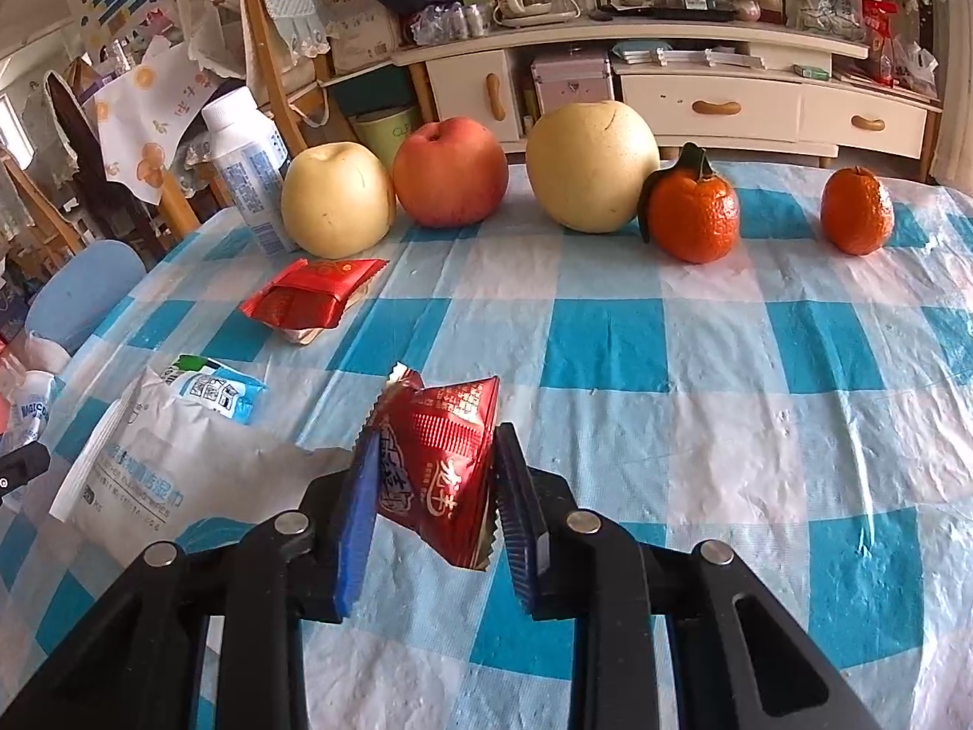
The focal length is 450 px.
After rotating the image a quarter turn to the right, would the white bottle at (x=248, y=151) sit above or below the apple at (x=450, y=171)? Answer: above
Scanning the image like a line of English text, which would you come to first, the apple or the white bottle at (x=248, y=151)? Answer: the white bottle
If each object's y is its pixel distance from the top edge of the image, which is farther from zero, the red snack wrapper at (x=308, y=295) or the apple? Answer: the red snack wrapper
